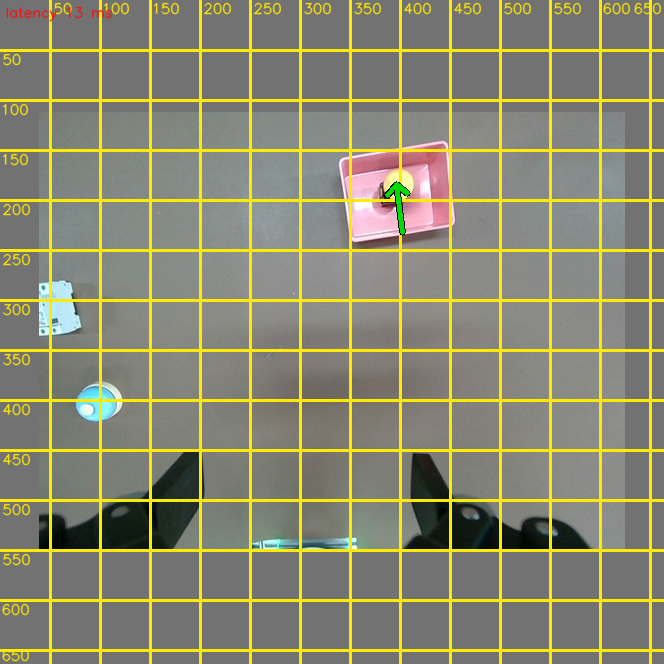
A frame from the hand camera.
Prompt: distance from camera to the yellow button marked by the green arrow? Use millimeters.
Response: 456 millimetres.

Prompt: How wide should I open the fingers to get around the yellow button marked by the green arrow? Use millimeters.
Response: 39 millimetres.

